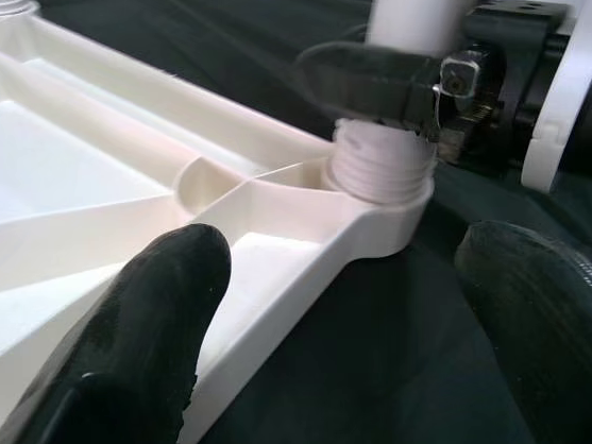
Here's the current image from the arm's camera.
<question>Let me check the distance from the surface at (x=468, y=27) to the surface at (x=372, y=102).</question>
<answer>That's roughly 4.2 cm.</answer>
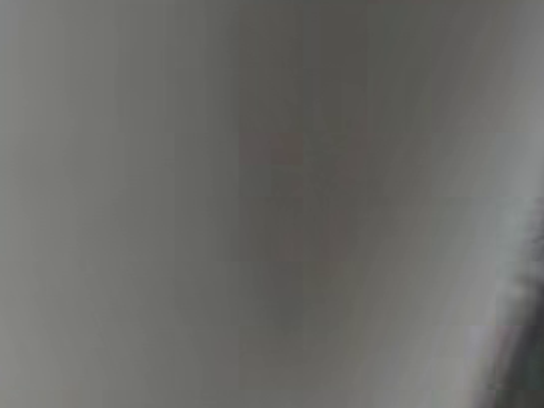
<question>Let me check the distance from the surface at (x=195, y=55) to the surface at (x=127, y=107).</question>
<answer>That's roughly 0.6 cm.</answer>
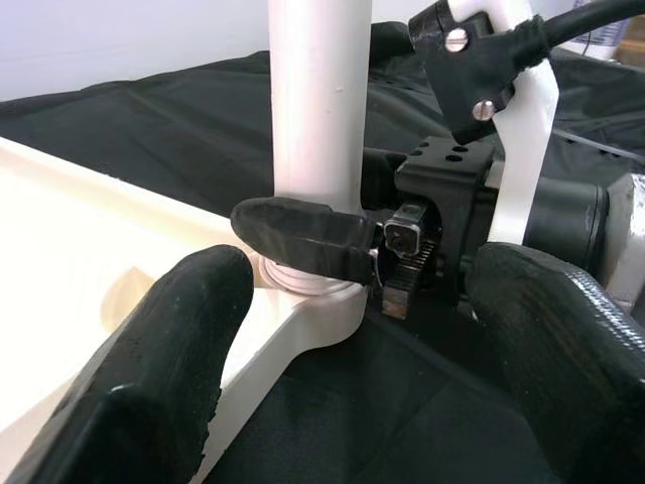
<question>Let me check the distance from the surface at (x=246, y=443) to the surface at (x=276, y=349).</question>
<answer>That's roughly 3.8 cm.</answer>
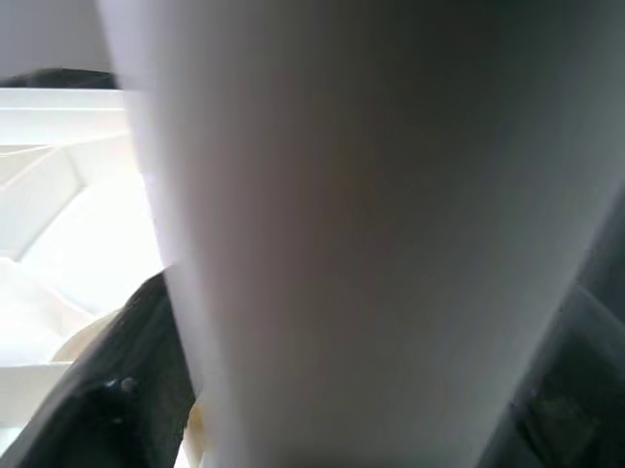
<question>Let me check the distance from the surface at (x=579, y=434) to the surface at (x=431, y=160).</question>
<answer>That's roughly 5.0 cm.</answer>
